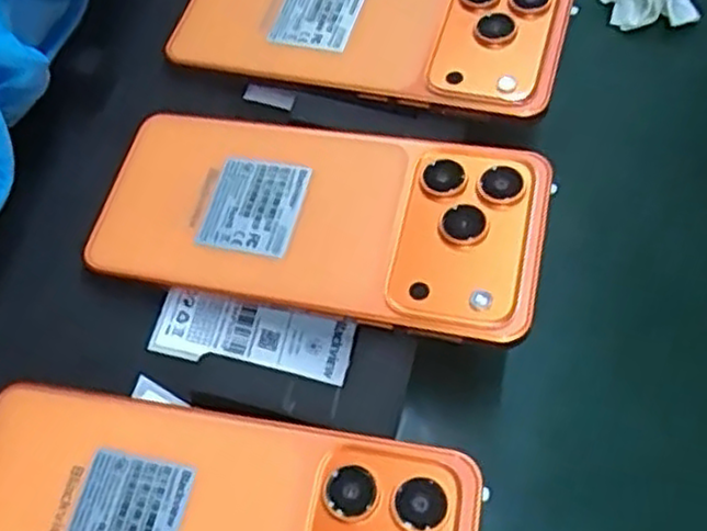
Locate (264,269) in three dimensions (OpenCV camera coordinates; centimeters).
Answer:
(-3.2, 0.1, 27.6)

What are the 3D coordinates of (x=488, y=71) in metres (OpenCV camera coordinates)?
(0.052, -0.076, 0.307)

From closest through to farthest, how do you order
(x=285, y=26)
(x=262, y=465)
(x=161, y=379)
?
(x=262, y=465), (x=161, y=379), (x=285, y=26)

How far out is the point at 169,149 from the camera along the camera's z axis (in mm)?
308

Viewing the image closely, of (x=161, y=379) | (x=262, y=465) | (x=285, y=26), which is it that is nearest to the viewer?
(x=262, y=465)

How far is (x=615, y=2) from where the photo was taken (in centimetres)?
38.3

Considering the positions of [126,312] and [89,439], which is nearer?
[89,439]

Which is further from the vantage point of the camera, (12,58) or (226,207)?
(226,207)

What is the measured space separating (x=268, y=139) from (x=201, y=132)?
2.8 cm

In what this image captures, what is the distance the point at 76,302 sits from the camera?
11.50 inches

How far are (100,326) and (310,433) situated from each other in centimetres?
9.7

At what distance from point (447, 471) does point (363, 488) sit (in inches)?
1.00

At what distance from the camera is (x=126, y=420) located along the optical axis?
253 mm

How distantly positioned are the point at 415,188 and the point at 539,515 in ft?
0.41

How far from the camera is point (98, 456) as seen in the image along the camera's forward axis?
249 millimetres

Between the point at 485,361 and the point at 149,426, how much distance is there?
12.9 cm

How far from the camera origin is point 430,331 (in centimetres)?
26.3

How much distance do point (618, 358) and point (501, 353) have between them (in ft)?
0.16

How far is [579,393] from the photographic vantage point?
1.007 feet

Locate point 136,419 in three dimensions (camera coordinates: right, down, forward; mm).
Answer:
(-71, 50, 253)

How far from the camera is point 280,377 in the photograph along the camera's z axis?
0.864 feet

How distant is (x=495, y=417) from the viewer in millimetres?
296

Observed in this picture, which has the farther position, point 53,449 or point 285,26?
point 285,26
